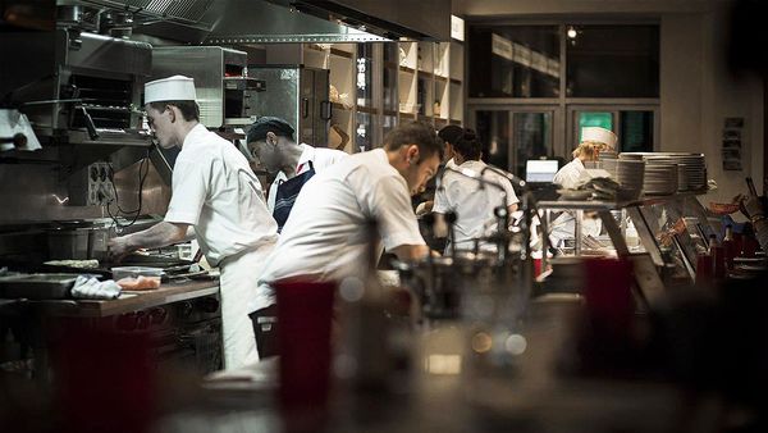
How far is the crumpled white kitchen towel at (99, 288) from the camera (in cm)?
423.8
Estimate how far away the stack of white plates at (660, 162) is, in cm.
576.2
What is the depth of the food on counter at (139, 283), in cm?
459.4
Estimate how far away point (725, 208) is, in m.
7.605
